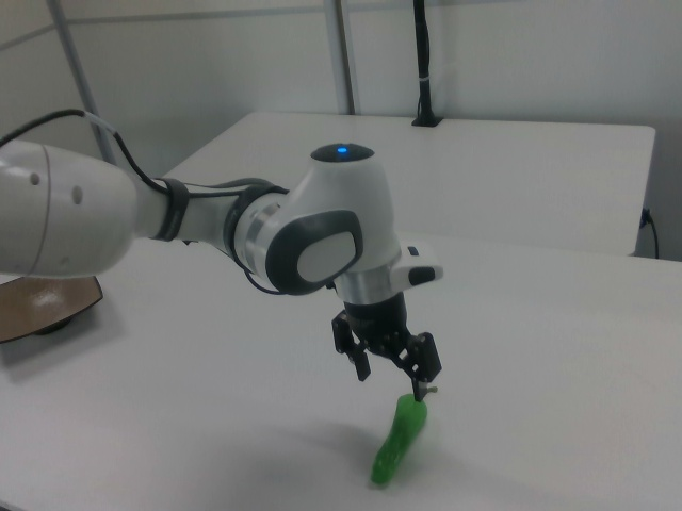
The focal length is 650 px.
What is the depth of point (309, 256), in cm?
65.0
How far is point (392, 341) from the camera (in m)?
0.799
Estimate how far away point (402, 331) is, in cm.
79.0
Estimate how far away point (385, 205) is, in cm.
70.2
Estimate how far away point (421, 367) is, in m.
0.791
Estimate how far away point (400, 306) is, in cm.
77.7
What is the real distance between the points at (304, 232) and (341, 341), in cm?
26.3
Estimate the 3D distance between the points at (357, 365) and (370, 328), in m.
0.119
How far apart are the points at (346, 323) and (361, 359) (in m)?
0.064
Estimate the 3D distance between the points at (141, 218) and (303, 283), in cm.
17.3
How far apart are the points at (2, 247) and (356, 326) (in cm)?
41.4
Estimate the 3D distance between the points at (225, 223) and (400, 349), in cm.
26.7
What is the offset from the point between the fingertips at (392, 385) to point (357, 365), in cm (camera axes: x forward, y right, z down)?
0.5, -4.7, -2.6
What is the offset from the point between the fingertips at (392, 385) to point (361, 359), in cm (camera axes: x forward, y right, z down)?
0.9, -4.1, -3.4
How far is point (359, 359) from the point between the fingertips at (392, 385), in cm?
5.7
